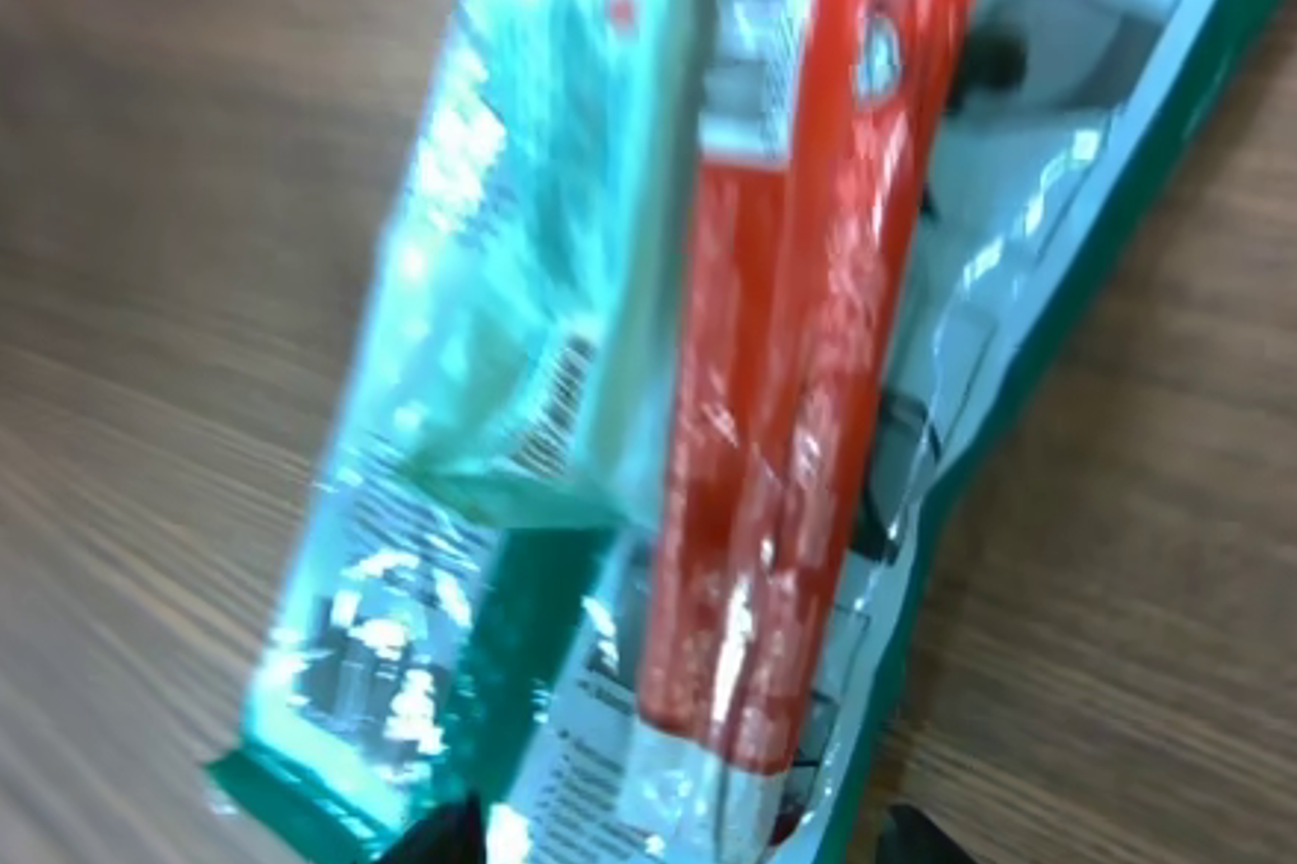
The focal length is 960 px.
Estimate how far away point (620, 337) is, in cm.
14.1
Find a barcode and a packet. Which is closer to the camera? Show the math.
Barcode: pixel (546, 443), depth ≈ 15.1 cm
Packet: pixel (493, 617), depth ≈ 18.8 cm
Compare the depths: 15.1 < 18.8
Answer: barcode
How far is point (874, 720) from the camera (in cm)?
15.3
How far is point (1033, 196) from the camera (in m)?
0.131
